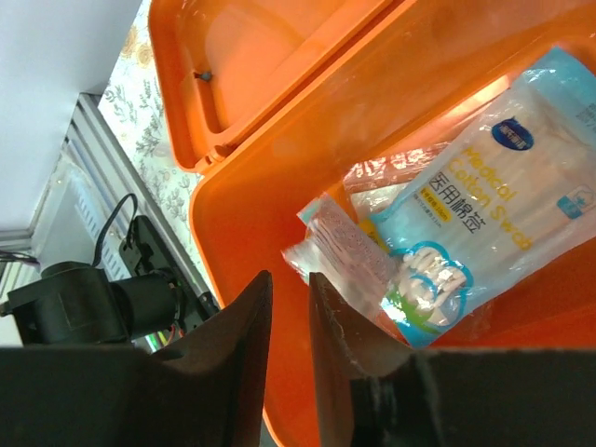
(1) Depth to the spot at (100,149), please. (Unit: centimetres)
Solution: approximately 51.0 centimetres
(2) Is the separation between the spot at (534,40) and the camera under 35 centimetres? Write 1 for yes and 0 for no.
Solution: 1
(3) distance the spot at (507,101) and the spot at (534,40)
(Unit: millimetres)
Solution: approximately 33 millimetres
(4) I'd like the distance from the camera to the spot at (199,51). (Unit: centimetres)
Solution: approximately 28.4 centimetres
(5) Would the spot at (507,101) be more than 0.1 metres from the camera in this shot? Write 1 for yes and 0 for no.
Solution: 1
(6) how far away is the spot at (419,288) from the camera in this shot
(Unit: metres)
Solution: approximately 0.258 metres
